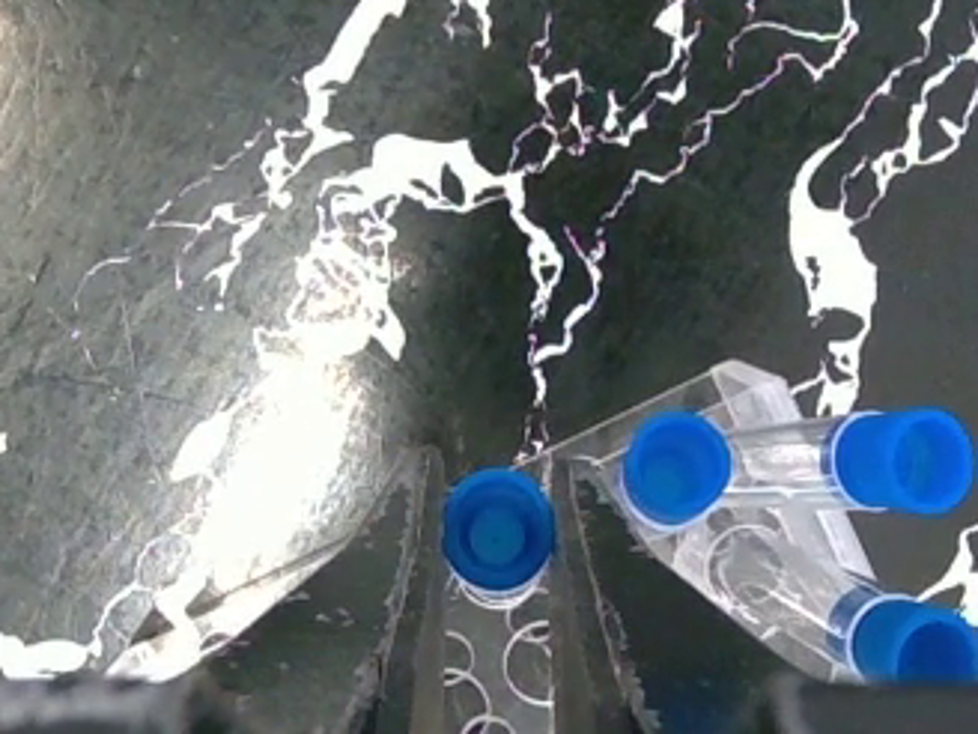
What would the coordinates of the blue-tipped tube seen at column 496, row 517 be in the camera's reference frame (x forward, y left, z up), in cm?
(13.4, 0.2, -2.2)
